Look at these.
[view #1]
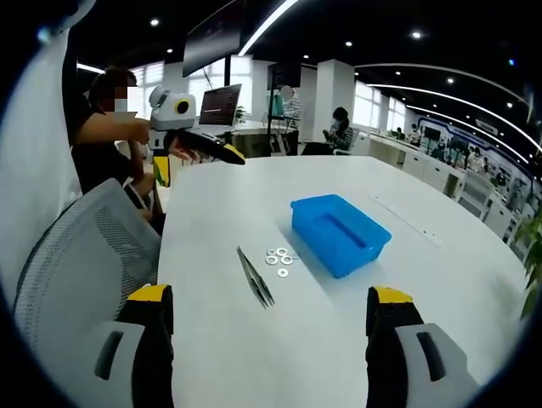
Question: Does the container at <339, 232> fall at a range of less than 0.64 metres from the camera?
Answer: yes

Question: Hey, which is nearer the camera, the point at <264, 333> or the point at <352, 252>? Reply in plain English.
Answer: The point at <264, 333>, by the look of it.

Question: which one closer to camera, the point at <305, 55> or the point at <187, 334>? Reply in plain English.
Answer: The point at <187, 334> sits closer.

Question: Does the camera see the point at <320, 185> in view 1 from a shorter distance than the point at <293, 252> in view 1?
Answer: no

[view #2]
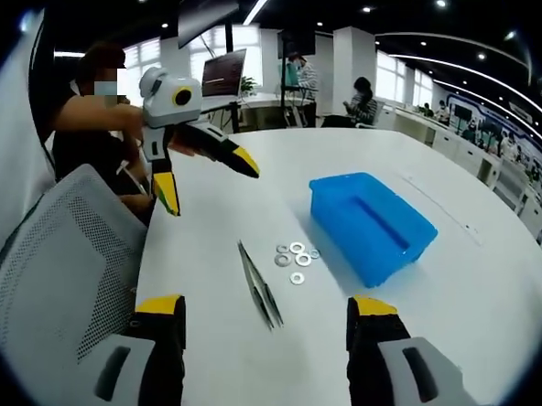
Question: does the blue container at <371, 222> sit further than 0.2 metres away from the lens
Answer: yes

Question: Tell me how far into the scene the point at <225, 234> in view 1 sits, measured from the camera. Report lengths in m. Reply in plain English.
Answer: Approximately 0.328 metres.

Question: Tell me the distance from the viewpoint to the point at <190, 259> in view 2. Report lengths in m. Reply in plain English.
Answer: About 0.223 metres from the camera.

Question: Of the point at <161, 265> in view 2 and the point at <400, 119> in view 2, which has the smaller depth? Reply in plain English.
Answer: I'd say the point at <161, 265> in view 2.

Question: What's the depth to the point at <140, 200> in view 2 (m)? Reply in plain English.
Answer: About 0.602 metres from the camera.

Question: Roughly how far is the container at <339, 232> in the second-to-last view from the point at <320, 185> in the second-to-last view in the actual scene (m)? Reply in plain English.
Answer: Approximately 0.249 metres.

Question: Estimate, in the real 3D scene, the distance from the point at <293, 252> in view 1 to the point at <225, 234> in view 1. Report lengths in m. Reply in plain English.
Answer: Roughly 0.130 metres in a straight line.

